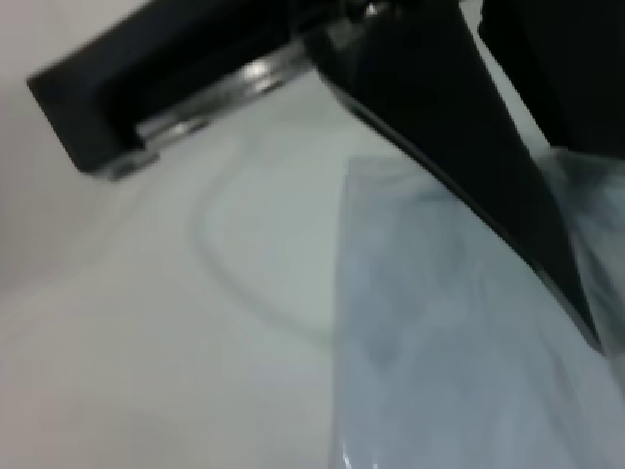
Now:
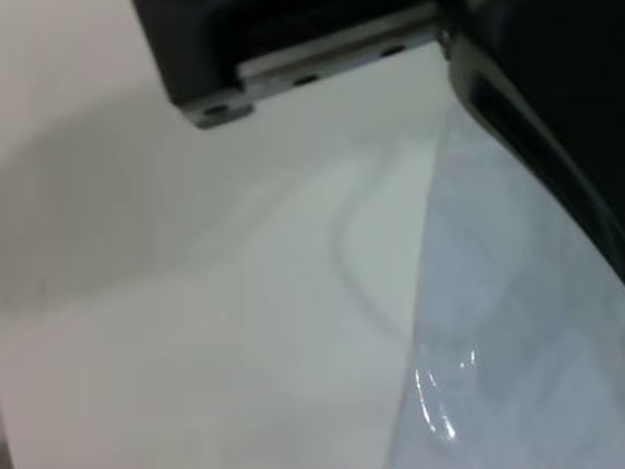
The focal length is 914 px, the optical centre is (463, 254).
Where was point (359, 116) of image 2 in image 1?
[230, 130]
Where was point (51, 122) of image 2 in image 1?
out of view
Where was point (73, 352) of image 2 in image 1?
out of view
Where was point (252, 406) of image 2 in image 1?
[139, 450]
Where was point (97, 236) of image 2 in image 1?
out of view
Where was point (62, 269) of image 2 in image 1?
out of view
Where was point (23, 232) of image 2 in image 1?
out of view
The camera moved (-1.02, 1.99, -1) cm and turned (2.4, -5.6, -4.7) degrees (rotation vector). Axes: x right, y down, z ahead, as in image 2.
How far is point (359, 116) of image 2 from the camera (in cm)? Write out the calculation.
In image 1: (230, 130)
Lens distortion: small
Without the rotation = (230, 130) rotated by (-2.4, 5.6, 4.7) degrees = (333, 156)
Disparity in y = 156 − 116 = 40 px
Pixels from centre = 156 − 254 = -98 px
Depth = (focal length × move down − pixels from centre × move ahead) / disparity = (914 × 1.99 − (-98) × (-1)) / 40 = (1818.86 − 98) / 40 = 1720.86 / 40 = 43.0 cm
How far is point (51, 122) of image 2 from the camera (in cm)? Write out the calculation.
In image 1: out of view, so can't triangulate
Estimated depth ≈ 49.5 cm
